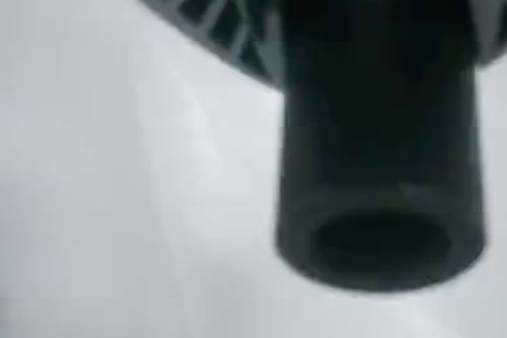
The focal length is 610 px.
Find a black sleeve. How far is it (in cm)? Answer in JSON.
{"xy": [380, 170], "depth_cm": 10.2}
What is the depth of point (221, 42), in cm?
12.1
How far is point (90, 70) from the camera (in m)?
0.19
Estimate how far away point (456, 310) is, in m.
0.20
